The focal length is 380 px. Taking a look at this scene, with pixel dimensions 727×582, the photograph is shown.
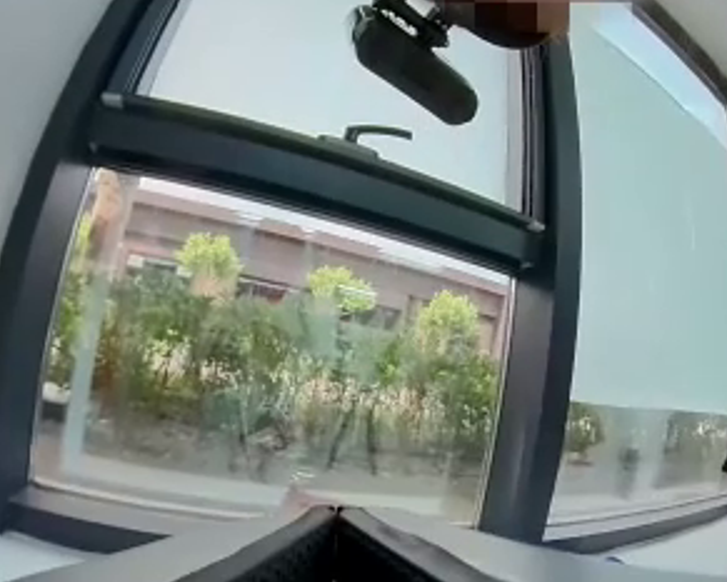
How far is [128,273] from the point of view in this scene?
0.570 m

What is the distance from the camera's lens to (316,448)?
2.098ft

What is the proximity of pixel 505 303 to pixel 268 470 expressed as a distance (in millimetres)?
605

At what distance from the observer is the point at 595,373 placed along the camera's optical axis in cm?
88.2

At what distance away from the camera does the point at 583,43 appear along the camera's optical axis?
1073 mm

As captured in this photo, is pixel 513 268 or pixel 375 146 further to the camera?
pixel 513 268

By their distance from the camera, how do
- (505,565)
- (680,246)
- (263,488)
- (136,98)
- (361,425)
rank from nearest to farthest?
1. (505,565)
2. (136,98)
3. (263,488)
4. (361,425)
5. (680,246)

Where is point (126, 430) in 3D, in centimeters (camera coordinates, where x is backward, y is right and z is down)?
(-53.4, -39.8, 23.2)

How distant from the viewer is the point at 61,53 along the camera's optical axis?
1.331 ft

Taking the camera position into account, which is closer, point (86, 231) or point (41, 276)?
point (41, 276)

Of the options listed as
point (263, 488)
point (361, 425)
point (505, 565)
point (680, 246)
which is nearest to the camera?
point (505, 565)

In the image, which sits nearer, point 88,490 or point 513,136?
point 88,490

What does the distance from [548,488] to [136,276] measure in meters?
0.867

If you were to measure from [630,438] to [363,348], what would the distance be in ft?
2.848

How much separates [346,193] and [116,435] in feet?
1.873

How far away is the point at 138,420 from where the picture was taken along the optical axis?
54.4 cm

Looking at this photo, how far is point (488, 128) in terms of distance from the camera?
819 millimetres

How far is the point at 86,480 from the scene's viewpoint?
19.39 inches

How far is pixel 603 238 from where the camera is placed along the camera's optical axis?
94.2 centimetres

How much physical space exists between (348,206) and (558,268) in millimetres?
441

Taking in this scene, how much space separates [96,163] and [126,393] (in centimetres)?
40.1

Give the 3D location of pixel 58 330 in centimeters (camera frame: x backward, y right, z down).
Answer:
(-51.2, -50.6, 5.9)

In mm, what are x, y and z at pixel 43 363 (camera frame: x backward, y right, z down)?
(-487, -523, 111)
